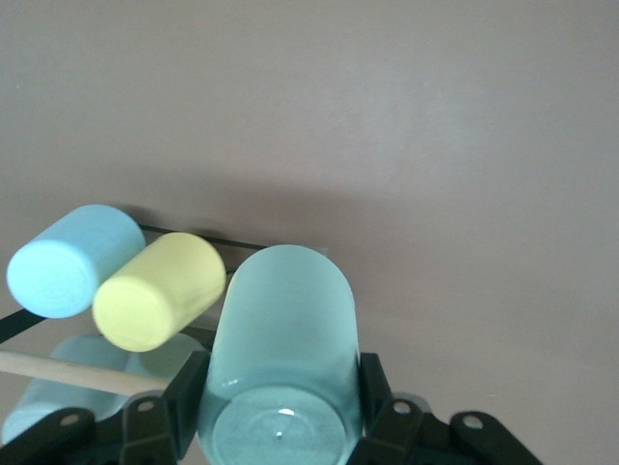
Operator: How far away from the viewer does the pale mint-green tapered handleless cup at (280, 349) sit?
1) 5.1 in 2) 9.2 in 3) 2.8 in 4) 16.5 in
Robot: 1)
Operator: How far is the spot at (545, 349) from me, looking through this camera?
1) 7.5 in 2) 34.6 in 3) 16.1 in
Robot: 3)
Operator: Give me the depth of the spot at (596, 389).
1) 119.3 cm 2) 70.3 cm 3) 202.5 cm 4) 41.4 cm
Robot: 4)
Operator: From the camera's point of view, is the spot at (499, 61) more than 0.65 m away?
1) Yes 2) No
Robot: 2)
